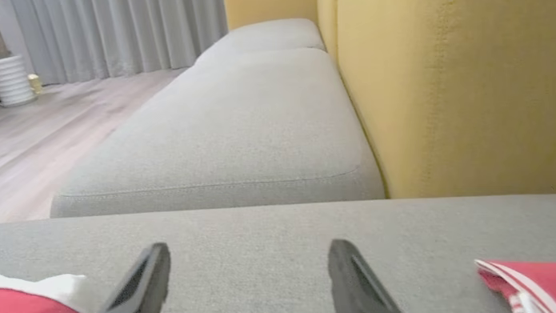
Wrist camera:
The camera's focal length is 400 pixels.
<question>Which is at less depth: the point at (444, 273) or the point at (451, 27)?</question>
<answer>Looks like the point at (444, 273).</answer>
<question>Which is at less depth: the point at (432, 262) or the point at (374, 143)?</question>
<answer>Looks like the point at (432, 262).</answer>
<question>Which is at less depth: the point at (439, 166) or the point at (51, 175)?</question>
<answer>Looks like the point at (439, 166).</answer>
